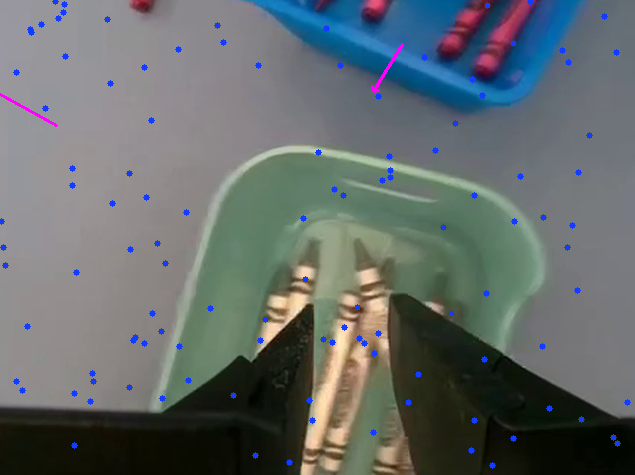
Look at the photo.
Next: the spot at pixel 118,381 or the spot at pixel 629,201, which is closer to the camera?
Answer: spot at pixel 629,201
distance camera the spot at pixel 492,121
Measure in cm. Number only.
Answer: 20.3
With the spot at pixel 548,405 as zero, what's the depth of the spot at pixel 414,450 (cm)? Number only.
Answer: 2.6
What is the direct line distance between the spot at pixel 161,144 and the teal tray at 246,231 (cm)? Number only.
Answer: 8.4
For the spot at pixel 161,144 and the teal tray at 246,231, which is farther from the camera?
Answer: spot at pixel 161,144
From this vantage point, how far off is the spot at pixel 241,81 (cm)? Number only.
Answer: 22.4
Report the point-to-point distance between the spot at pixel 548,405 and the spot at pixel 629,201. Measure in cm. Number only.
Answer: 16.4
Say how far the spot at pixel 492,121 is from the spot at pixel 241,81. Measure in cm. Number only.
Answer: 11.4
